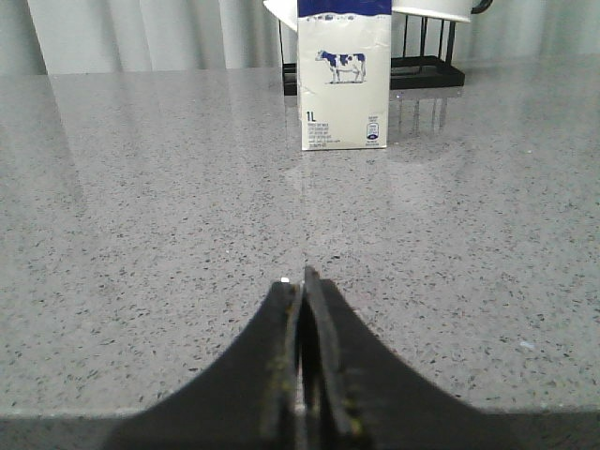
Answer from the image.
The camera is separated from the spot at pixel (87, 344) by 21 cm.
Of the spot at pixel (323, 431) and the spot at pixel (453, 282), the more distant from the viewpoint is the spot at pixel (453, 282).
The spot at pixel (105, 196) is at a depth of 34 cm.
The z-distance from the camera to the spot at pixel (472, 363) is 19 cm.
From the viewpoint of this photo, the spot at pixel (351, 222) is 29 cm away.
From the lens, the spot at pixel (151, 149) is about 42 cm away.
Measured in 3D, the distance from the spot at pixel (453, 282) to the spot at pixel (351, 222) is 8 cm.
